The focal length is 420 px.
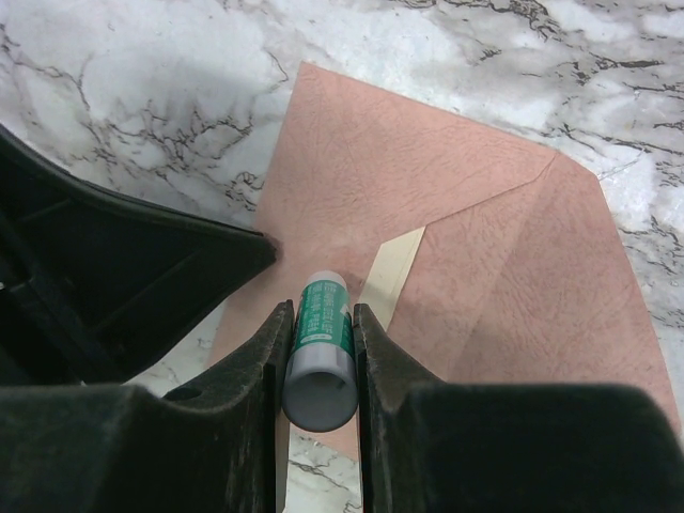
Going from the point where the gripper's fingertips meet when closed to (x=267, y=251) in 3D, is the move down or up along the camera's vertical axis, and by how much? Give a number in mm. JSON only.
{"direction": "up", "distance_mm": 23}

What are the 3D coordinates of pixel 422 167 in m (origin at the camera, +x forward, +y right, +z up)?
(0.173, 0.032, 0.038)

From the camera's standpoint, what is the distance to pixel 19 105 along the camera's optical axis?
0.717ft

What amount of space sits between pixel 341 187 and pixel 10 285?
12.0 cm

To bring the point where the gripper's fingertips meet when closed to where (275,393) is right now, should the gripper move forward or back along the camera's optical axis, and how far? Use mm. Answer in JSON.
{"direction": "back", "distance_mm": 53}

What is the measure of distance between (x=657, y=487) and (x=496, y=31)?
17.0 cm

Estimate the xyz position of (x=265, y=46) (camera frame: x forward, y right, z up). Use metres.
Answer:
(0.182, -0.035, 0.093)

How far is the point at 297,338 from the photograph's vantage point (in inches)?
4.70

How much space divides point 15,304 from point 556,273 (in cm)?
18.4

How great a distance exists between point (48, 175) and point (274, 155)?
0.091 metres

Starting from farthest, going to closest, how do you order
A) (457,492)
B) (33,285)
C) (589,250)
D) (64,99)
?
(64,99), (589,250), (33,285), (457,492)

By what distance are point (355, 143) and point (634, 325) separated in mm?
135

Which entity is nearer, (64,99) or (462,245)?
(462,245)

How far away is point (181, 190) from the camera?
0.204 metres

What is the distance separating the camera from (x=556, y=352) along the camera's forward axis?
0.168 meters

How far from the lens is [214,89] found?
0.191m

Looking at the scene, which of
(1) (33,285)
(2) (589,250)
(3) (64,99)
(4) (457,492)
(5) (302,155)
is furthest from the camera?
(3) (64,99)

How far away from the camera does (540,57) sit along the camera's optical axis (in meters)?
0.157

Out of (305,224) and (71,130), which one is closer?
(305,224)

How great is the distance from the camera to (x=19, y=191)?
117 mm

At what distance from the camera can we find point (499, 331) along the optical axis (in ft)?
0.569

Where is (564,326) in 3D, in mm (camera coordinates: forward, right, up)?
(167, 88, -27)

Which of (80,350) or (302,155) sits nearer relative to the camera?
(80,350)

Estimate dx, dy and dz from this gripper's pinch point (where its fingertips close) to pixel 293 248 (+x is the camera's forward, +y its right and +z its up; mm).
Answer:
(44, -18, 25)

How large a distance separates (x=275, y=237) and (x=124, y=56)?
0.115 meters

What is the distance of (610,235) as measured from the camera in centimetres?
16.1

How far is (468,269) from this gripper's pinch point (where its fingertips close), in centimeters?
6.4
